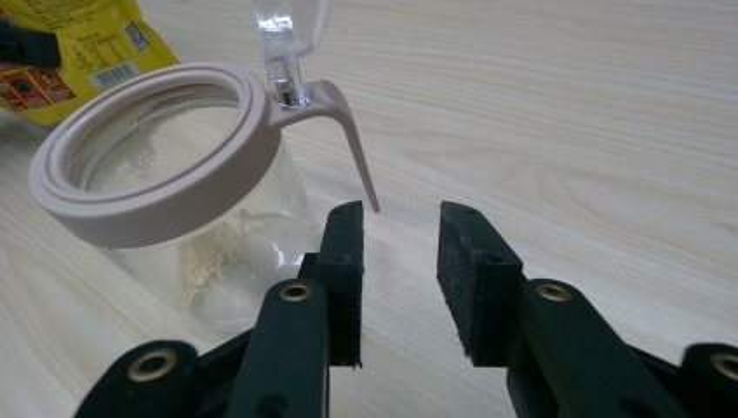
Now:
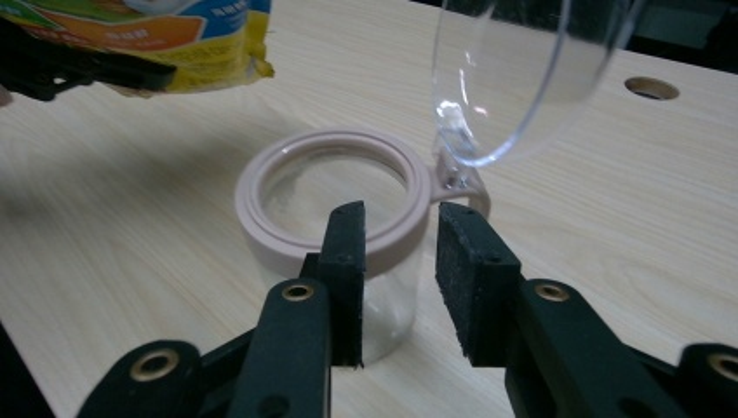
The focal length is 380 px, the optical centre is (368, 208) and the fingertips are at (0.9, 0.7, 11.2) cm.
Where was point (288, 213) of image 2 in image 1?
[151, 177]
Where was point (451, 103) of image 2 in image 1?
[283, 17]
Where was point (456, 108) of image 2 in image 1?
[287, 22]
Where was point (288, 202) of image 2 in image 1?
[148, 165]
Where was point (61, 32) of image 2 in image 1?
out of view
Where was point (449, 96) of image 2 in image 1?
[278, 8]
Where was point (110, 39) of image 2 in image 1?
out of view
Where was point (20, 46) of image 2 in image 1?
out of view
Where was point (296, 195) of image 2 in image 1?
[159, 155]
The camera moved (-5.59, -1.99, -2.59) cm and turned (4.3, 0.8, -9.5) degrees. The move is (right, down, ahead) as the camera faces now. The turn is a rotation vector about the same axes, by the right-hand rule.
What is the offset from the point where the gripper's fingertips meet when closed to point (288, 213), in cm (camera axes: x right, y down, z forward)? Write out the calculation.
Match in image 1: (151, 177)
Lens distortion: small
Corrected for the turn = (151, 177) rotated by (-4.3, -0.8, 9.5) degrees = (151, 169)
Disparity in x = 151 - 288 = -137 px
Pixels from centre = 151 - 368 = -217 px
Depth = (focal length * move right - pixels from centre * move ahead) / disparity = (380 * (-5.59) - (-217) * (-2.59)) / (-137) = (-2124.2 - 562.03) / (-137) = -2686.23 / (-137) = 19.6 cm
Right of the camera = (x - centre x) * depth / focal length = (288 - 368) * 19.6 / 380 = -4.1 cm
Down from the camera = (y - centre y) * depth / focal length = (213 - 208) * 19.6 / 380 = 0.3 cm
Offset = (right, down, depth) - fingertips = (-4.1, 0.3, 19.6) - (0.9, 0.7, 11.2) = (-5.0, -0.4, 8.4) cm
Between the fingers? no
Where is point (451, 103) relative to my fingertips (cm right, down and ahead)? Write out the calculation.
Match in image 1: (283, 17)
Lens distortion: small
Corrected for the turn = (283, 17) rotated by (-4.3, -0.8, 9.5) degrees = (310, 40)
Disparity in x = 310 - 451 = -141 px
Pixels from centre = 310 - 368 = -58 px
Depth = (focal length * move right - pixels from centre * move ahead) / disparity = (380 * (-5.59) - (-58) * (-2.59)) / (-141) = (-2124.2 - 150.22) / (-141) = -2274.42 / (-141) = 16.1 cm
Right of the camera = (x - centre x) * depth / focal length = (451 - 368) * 16.1 / 380 = 3.5 cm
Down from the camera = (y - centre y) * depth / focal length = (103 - 208) * 16.1 / 380 = -4.4 cm
Offset = (right, down, depth) - fingertips = (3.5, -4.4, 16.1) - (0.9, 0.7, 11.2) = (2.6, -5.1, 4.9) cm
Between the fingers? no
